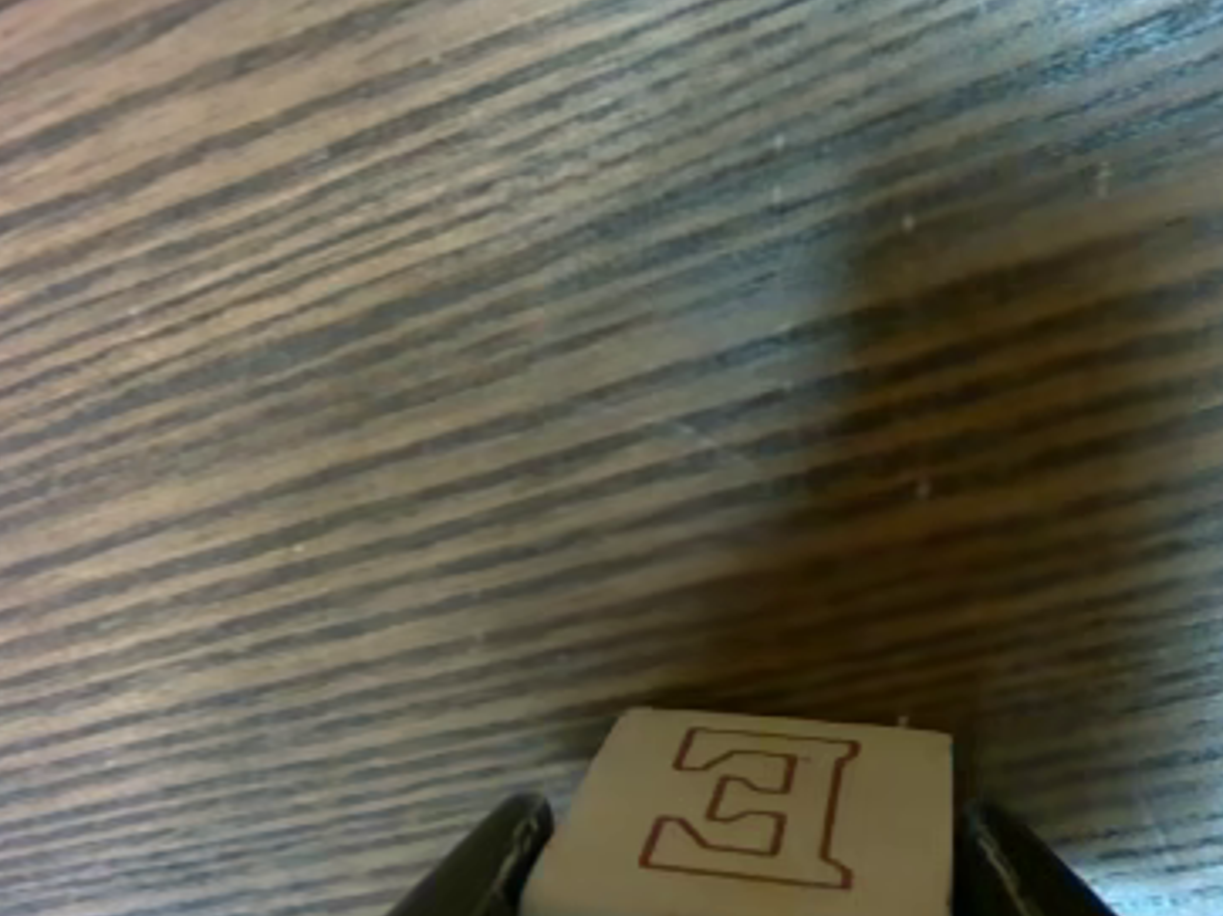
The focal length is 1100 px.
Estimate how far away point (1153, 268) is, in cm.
8.7
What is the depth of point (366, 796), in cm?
11.5
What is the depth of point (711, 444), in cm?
9.8
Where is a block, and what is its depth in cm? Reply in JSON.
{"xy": [734, 900], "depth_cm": 7.9}
